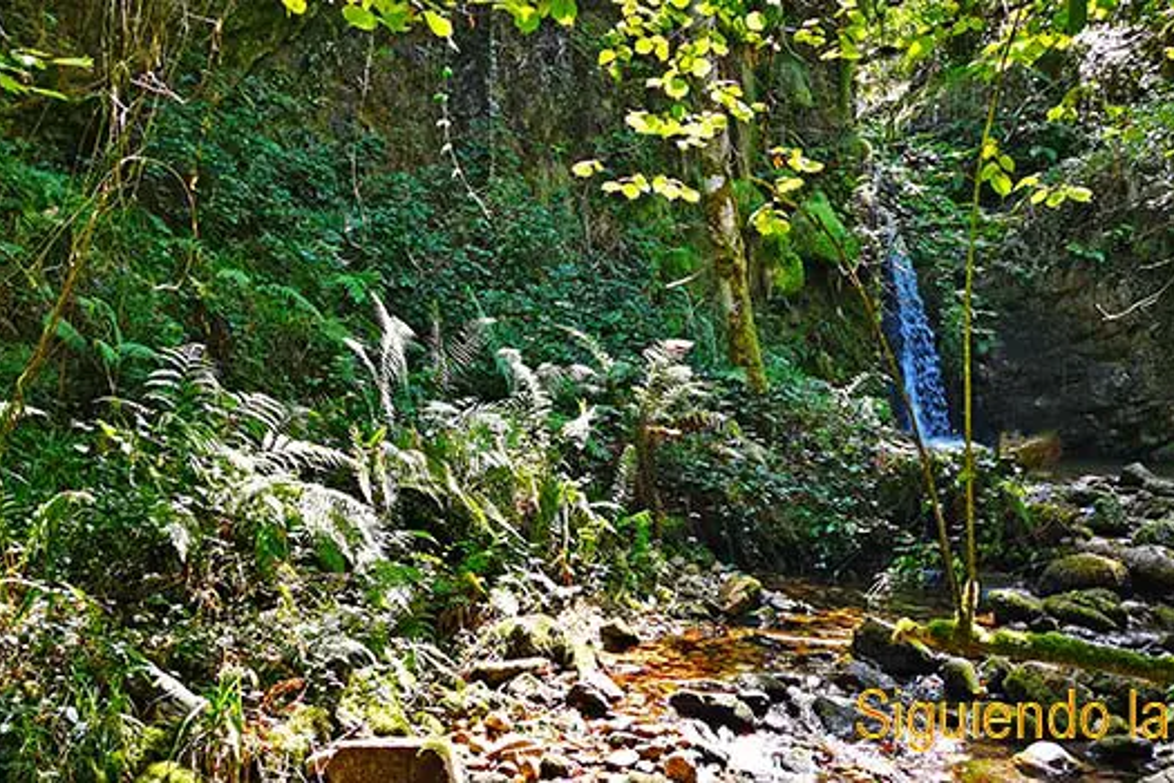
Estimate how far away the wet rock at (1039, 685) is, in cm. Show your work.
Opposite edges: (1002, 681), (1076, 686)
Real span ≈ 36.3 cm
Span in the image = √((1076 − 1002)² + (686 − 681)²) = 74 px
Focal length ≈ 870 px
Distance from the camera = focal length × real span / span in the image = 870 × 36.3 / 74 = 426.8 cm
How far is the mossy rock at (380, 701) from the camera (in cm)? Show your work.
Opposite edges: (373, 670), (373, 735)
Real span ≈ 24.2 cm
Span in the image = 735 − 670 = 65 px
Distance from the camera = focal length × real span / span in the image = 870 × 24.2 / 65 = 323.9 cm
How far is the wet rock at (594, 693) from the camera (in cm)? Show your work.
Opposite edges: (574, 680), (613, 709)
Real span ≈ 22.5 cm
Span in the image = √((613 − 574)² + (709 − 680)²) = 49 px
Distance from the camera = focal length × real span / span in the image = 870 × 22.5 / 49 = 399.5 cm
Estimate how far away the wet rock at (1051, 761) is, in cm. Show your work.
Opposite edges: (1013, 754), (1082, 772)
Real span ≈ 29.4 cm
Span in the image = √((1082 − 1013)² + (772 − 754)²) = 71 px
Distance from the camera = focal length × real span / span in the image = 870 × 29.4 / 71 = 360.3 cm
